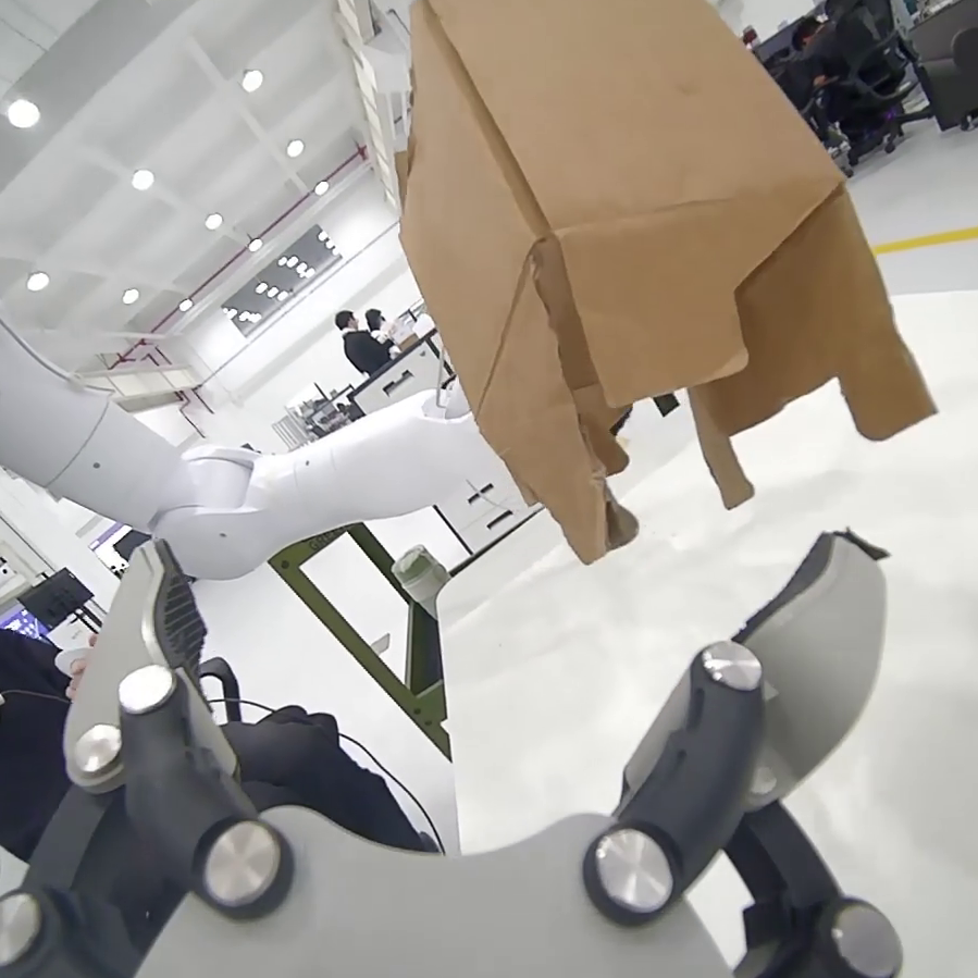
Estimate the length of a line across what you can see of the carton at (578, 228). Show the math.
Physical size ≈ 11.0 cm
Opposite edges: (422, 295), (810, 131)
Size in the image = √((810 − 422)² + (295 − 131)²) = 421 px
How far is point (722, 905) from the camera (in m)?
0.213
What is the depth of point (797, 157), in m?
0.108
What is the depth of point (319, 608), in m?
0.715
